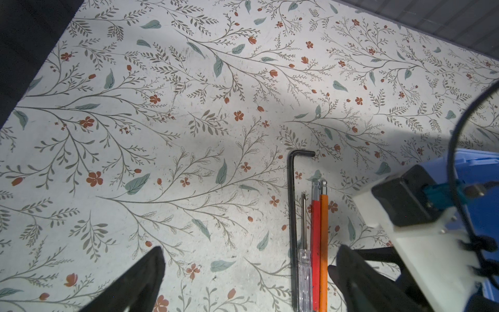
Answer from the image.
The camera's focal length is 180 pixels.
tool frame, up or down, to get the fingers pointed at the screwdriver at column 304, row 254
down
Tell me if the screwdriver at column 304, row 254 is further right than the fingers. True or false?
true
